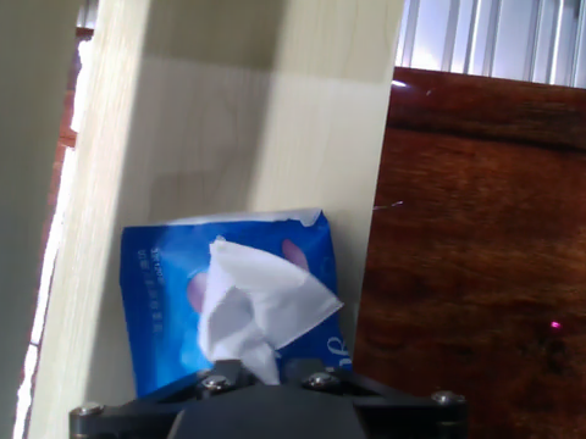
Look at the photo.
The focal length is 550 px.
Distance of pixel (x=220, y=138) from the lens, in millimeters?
293 mm
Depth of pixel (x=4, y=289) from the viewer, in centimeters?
22.5 cm
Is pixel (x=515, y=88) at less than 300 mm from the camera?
Nope
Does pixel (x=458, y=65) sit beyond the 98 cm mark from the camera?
Nope
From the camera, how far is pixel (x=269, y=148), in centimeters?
29.1 cm
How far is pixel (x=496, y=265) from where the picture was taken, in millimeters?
534 mm
